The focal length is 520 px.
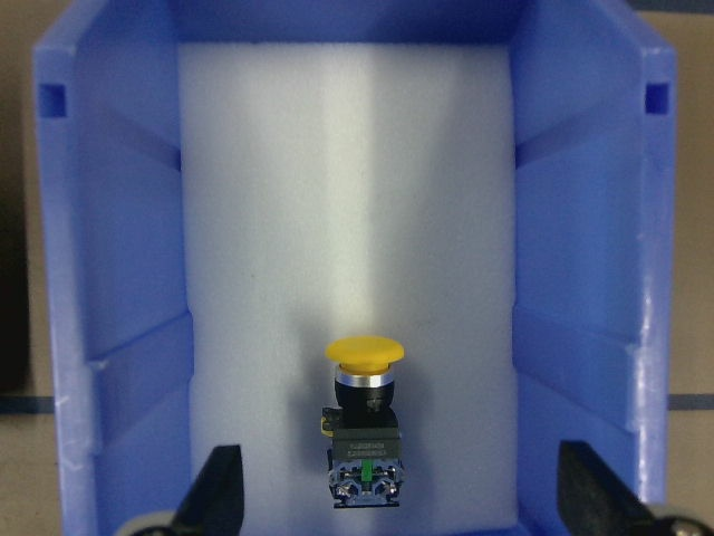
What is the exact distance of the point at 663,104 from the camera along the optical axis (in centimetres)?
17.3

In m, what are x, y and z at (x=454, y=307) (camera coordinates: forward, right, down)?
(0.282, 0.052, 0.021)

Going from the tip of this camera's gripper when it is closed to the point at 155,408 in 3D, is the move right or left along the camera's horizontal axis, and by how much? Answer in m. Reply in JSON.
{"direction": "left", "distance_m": 0.100}

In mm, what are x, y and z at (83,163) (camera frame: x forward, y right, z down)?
(167, -89, -34)

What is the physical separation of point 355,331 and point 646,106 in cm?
17.0

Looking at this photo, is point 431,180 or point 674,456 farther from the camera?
point 674,456

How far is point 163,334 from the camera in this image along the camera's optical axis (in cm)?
23.3

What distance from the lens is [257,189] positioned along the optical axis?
275 millimetres

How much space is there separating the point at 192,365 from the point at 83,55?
16.1 centimetres

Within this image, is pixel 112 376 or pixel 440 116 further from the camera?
pixel 440 116

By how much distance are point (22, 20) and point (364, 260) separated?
0.23 metres

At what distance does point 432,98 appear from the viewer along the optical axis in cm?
27.7

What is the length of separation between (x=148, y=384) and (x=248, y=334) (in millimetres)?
68

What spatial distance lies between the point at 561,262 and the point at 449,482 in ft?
0.46

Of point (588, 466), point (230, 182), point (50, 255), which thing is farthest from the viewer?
point (230, 182)

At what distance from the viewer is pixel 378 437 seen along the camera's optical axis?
244 millimetres

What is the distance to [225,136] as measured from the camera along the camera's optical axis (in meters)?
0.27

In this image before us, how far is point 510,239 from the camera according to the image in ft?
0.92

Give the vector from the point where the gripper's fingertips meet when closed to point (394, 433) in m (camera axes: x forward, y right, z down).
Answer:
(0.084, 0.005, 0.020)

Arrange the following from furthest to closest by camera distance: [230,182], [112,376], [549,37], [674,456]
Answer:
[674,456], [230,182], [549,37], [112,376]

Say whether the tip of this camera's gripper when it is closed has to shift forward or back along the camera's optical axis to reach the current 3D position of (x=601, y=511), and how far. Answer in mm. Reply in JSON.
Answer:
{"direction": "back", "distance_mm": 41}

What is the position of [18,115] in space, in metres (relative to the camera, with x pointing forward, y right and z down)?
(0.291, -0.192, -0.086)

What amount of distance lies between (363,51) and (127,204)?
0.484 ft

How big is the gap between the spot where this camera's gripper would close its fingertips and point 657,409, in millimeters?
96

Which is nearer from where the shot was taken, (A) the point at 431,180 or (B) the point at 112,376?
(B) the point at 112,376

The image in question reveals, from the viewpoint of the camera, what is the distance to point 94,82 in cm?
17.5

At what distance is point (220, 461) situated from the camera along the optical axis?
0.13 metres
